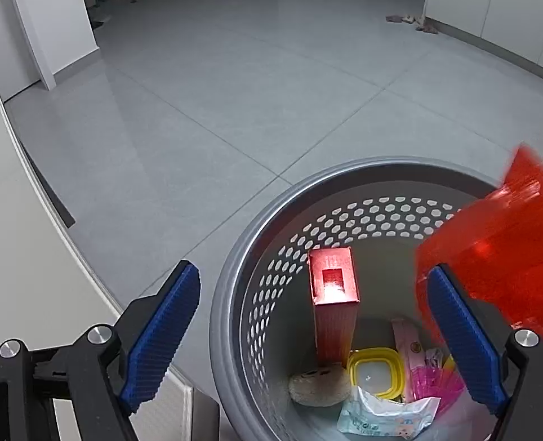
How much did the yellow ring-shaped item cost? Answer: I can't tell its price from a photo.
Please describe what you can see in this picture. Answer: Blue-padded gripper fingers are above a grey perforated basket holding a red box, a yellow ring-shaped item and other small things, with a blurry red object at the right and a grey tiled floor around it.
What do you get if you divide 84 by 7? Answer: Dividing 84 by 7 gives 12.
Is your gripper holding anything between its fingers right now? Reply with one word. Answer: Nothing
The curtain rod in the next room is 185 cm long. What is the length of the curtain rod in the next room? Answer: It's 185 cm long.
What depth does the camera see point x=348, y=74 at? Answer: 157.6 cm
